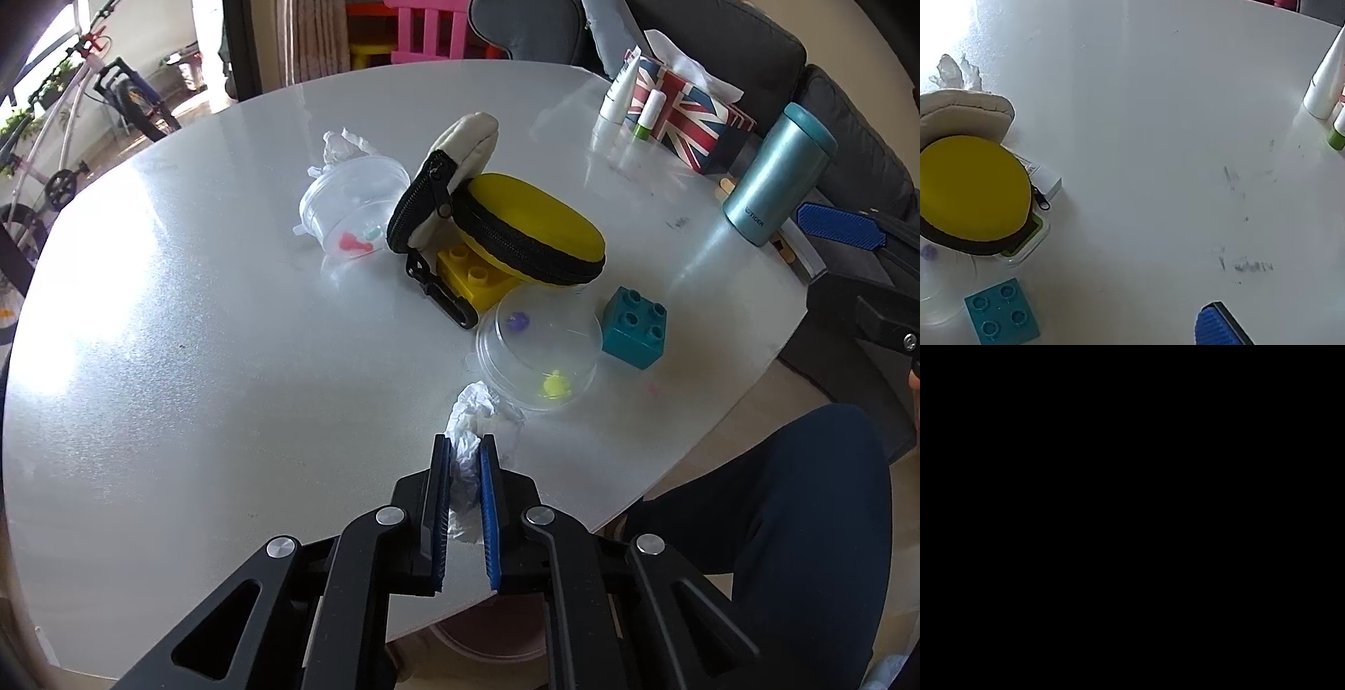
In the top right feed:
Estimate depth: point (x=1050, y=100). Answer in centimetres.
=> roughly 31.7 centimeters
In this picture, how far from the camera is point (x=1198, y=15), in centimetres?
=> roughly 44.3 centimeters
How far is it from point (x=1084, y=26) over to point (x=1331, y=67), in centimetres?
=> roughly 25.3 centimeters
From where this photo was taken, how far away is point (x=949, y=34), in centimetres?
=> roughly 37.5 centimeters
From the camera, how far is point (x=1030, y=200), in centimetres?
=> roughly 21.6 centimeters
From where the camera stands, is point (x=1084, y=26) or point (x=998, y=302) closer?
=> point (x=998, y=302)
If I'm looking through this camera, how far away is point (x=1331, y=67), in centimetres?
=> roughly 30.9 centimeters
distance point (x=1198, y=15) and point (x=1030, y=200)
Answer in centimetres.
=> roughly 33.8 centimeters
